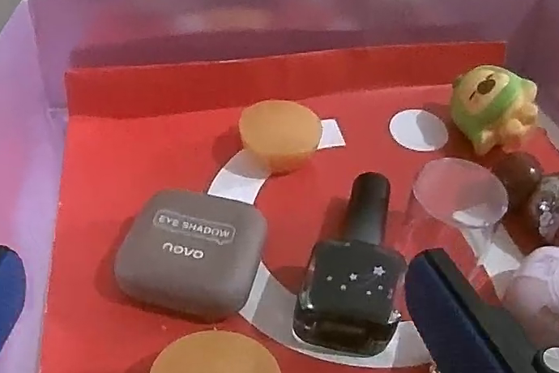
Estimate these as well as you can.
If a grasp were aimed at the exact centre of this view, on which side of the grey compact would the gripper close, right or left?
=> Right
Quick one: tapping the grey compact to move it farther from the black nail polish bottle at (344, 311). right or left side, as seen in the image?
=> Right
